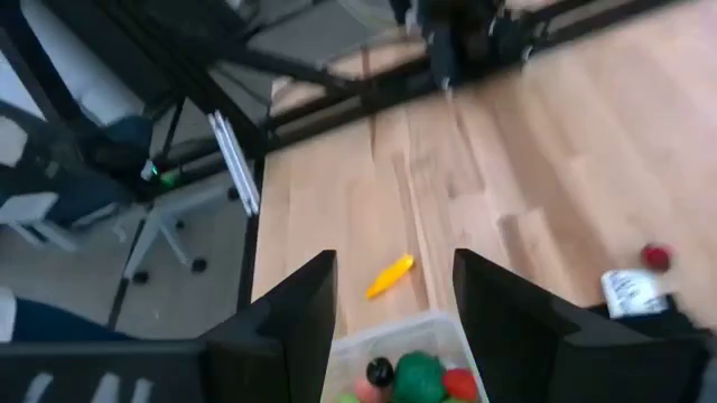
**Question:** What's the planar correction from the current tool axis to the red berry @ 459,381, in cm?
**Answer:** 6.3 to the right / 17.6 down

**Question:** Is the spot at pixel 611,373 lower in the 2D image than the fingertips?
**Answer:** yes

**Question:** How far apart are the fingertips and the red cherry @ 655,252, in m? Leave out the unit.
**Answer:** 0.308

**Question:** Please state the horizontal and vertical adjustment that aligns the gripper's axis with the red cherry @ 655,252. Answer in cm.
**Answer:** 23.6 to the right / 9.1 down

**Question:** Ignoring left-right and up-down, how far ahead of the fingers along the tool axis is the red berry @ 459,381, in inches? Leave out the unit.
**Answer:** 4.8

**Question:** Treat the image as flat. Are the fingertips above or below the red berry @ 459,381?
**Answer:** above

